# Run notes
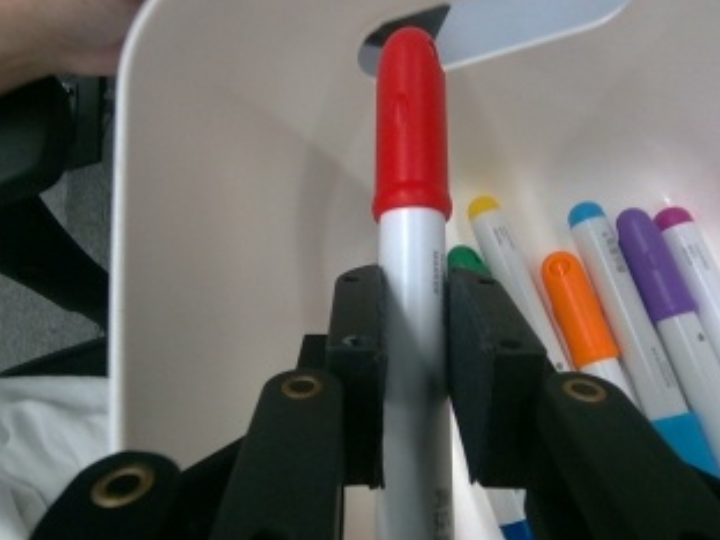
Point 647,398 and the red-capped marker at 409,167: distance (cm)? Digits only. 14
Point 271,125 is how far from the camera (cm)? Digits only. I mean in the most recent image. 16
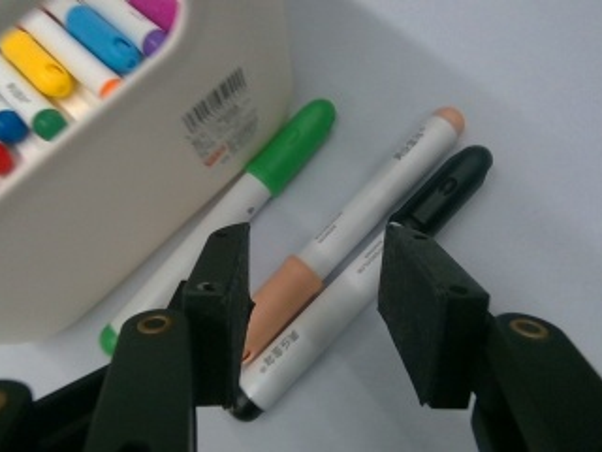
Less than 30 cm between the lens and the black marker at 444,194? yes
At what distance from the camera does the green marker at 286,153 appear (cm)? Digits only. 17
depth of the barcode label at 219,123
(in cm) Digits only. 13
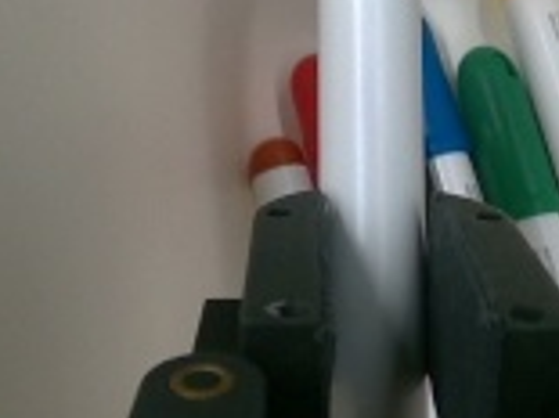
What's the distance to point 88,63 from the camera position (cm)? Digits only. 13
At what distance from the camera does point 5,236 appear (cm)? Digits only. 10
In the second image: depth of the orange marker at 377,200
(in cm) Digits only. 16
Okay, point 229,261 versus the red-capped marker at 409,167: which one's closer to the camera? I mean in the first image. red-capped marker at 409,167
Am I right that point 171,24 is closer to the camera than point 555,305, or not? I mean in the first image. yes
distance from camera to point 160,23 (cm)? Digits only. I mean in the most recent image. 15
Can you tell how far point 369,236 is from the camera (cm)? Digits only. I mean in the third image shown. 9
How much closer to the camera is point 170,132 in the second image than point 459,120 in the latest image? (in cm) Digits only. 7
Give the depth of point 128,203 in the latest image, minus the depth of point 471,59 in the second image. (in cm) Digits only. -6
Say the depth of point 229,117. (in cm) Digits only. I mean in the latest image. 18
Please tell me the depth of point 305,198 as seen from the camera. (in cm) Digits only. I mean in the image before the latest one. 18
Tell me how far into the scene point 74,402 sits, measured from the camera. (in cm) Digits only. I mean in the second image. 6
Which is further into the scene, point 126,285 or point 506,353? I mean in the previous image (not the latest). point 126,285
